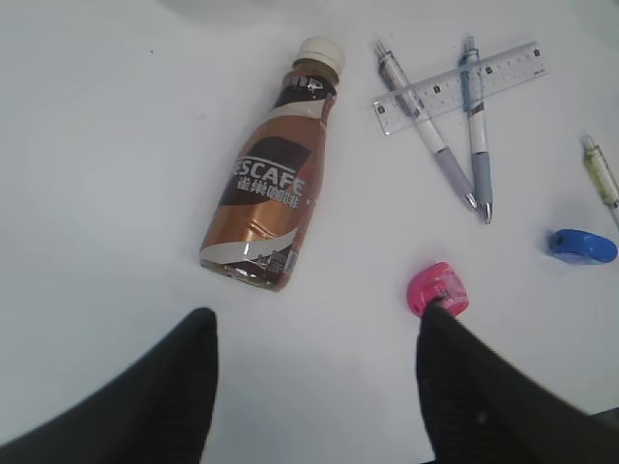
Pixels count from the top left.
What depth would a depth sensor at the camera report for pixel <598, 263> in inches? Answer in a sentence. Answer: The camera sees pixel <598, 263> at a depth of 14.6 inches.
What depth would a depth sensor at the camera report for pixel <347, 414> in inches? Answer in a sentence. Answer: The camera sees pixel <347, 414> at a depth of 13.1 inches.
What depth would a depth sensor at the camera report for pixel <229, 334> in inches? Answer in a sentence. Answer: The camera sees pixel <229, 334> at a depth of 12.5 inches.
What depth would a depth sensor at the camera report for pixel <30, 104> in inches? Answer in a sentence. Answer: The camera sees pixel <30, 104> at a depth of 11.7 inches.
What depth would a depth sensor at the camera report for pixel <368, 393> in inches? Answer in a sentence. Answer: The camera sees pixel <368, 393> at a depth of 13.3 inches.
